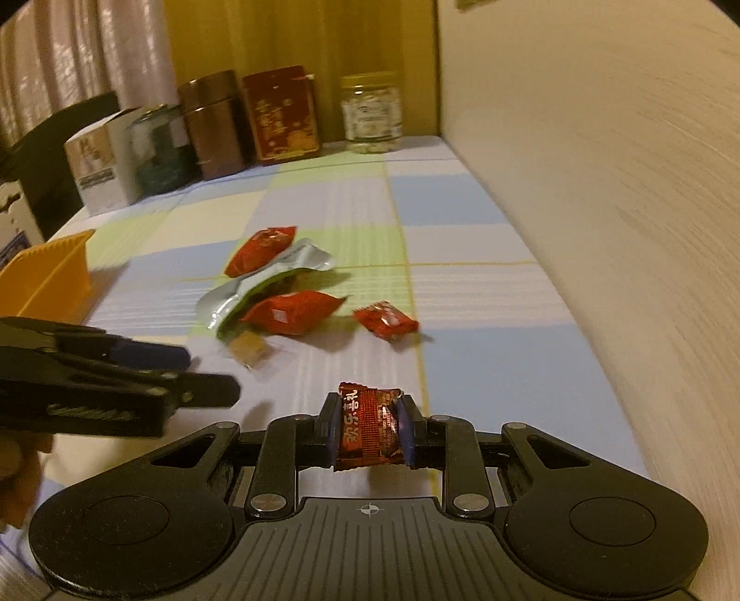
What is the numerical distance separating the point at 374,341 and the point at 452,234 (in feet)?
0.518

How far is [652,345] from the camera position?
0.145 meters

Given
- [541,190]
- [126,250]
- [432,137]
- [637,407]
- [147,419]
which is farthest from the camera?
[432,137]

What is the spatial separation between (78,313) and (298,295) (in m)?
0.301

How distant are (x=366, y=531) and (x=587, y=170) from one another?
250mm

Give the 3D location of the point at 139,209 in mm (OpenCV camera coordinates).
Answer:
(-425, -205, 516)

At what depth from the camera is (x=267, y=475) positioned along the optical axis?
6.5 centimetres

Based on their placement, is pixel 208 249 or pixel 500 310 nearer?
pixel 500 310

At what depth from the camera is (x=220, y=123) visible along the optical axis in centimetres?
49.2

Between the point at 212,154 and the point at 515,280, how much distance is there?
543 millimetres

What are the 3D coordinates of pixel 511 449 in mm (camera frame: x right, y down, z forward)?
(35, 32, 75)

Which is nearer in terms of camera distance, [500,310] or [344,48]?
[500,310]

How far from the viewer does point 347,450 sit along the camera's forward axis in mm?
121

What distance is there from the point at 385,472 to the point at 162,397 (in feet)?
0.366

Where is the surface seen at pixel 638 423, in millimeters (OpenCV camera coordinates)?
(161, 62, 153)

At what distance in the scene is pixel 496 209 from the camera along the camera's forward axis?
362 millimetres

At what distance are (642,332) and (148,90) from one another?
6.160 ft

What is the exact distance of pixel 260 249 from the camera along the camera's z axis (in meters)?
0.288

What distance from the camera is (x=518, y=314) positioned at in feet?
0.779

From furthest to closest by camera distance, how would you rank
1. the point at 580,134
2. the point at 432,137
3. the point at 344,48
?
1. the point at 432,137
2. the point at 344,48
3. the point at 580,134

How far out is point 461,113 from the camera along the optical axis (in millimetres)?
463

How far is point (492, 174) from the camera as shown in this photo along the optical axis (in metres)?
0.382

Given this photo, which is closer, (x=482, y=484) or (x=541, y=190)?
(x=482, y=484)
